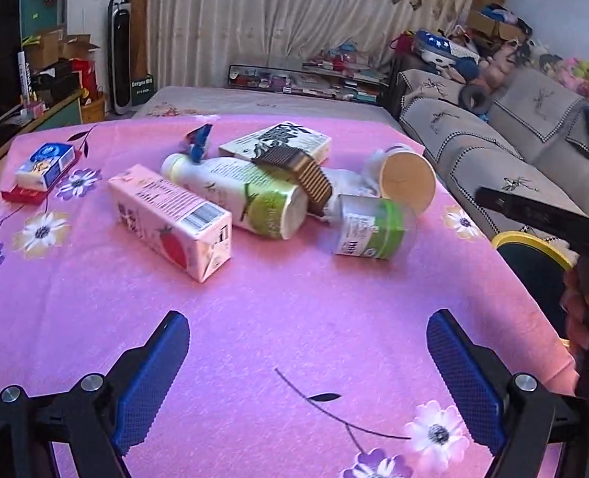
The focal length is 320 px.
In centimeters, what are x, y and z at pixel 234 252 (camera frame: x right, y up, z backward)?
(-5.3, -1.2, -28.1)

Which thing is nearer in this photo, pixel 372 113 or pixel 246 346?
pixel 246 346

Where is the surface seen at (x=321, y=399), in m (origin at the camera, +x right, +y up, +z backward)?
(0.017, -0.106, -0.194)

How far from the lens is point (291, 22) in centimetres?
233.6

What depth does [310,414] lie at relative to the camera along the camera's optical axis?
0.18m

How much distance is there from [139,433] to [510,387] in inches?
3.97

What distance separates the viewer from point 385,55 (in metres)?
2.46

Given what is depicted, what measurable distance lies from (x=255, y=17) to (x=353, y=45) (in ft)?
2.98

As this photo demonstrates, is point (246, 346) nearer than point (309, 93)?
Yes

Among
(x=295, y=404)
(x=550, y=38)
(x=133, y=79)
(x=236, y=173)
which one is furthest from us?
(x=133, y=79)

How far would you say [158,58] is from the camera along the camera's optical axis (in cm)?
233.2

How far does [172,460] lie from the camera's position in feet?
0.48

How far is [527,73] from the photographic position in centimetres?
154.6

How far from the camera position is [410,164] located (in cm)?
32.6

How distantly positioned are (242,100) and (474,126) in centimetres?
153.2

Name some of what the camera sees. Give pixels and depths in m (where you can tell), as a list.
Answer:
- brown ridged wrapper (301,174): 0.265 m
- pink strawberry carton (173,221): 0.227 m
- white-and-green bottle (244,195): 0.266 m
- pink flowered cloth (254,331): 0.227 m
- clear green-labelled jar (372,226)

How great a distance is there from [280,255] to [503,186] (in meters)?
1.21

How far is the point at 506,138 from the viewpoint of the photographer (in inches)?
65.32
